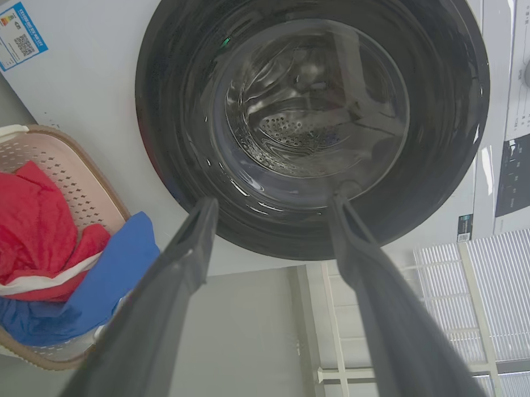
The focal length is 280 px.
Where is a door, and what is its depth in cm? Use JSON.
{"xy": [433, 103], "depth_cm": 37.0}
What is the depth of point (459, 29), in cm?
31.3
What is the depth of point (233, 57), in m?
0.39
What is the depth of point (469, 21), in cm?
31.5
